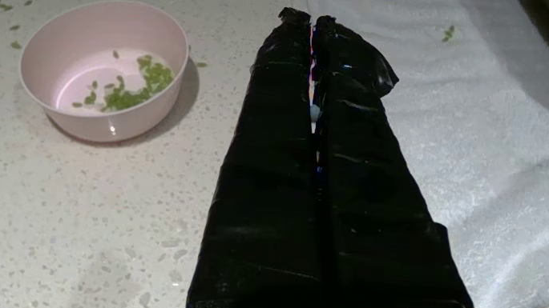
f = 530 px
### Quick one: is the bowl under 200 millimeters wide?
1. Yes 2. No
1.

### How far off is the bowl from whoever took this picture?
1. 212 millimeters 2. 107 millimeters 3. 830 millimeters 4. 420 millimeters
4.

